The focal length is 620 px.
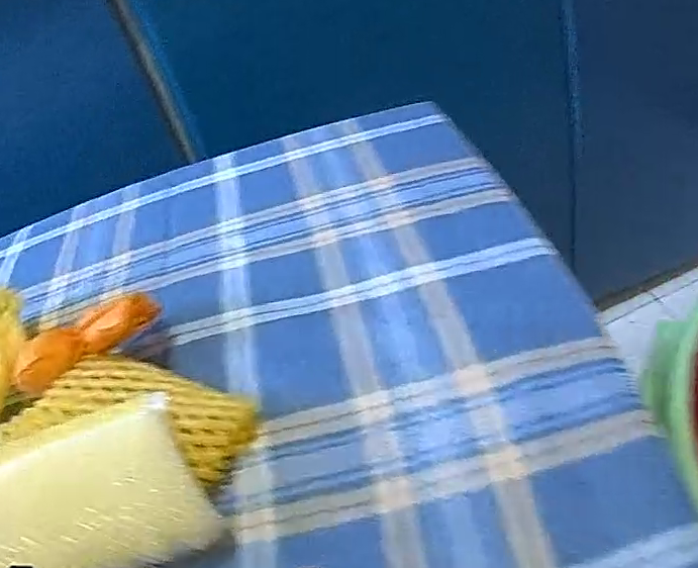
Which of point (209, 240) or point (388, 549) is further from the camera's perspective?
point (209, 240)

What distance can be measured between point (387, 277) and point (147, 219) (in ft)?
0.554

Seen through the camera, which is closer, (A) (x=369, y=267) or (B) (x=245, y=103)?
(A) (x=369, y=267)

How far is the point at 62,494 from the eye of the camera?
0.158 metres

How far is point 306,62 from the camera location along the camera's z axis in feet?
1.913

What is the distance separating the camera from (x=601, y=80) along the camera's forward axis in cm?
72.8

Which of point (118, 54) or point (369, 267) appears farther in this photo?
point (118, 54)

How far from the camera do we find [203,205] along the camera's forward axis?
0.368m

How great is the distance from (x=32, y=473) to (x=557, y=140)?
73.8 centimetres

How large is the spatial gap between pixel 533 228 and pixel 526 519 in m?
0.155

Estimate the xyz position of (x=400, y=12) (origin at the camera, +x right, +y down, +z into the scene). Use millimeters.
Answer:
(67, -275, 590)

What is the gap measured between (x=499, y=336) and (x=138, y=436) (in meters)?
0.144

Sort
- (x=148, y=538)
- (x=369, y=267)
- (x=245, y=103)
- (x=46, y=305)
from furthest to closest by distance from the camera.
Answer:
1. (x=245, y=103)
2. (x=46, y=305)
3. (x=369, y=267)
4. (x=148, y=538)

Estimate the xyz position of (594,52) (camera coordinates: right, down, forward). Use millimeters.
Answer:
(320, -297, 701)

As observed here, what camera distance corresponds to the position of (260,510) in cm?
19.8

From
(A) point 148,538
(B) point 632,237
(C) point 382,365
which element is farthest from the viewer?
(B) point 632,237

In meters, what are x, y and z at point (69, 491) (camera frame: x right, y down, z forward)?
(-0.081, 0.060, 0.160)

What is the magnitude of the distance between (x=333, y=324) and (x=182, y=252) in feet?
0.370

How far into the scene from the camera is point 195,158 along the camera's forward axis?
59.1 centimetres

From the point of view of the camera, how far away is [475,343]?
0.798ft

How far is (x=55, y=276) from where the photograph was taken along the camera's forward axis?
34.3 centimetres

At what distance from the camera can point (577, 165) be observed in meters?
0.787

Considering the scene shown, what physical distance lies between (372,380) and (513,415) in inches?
2.22
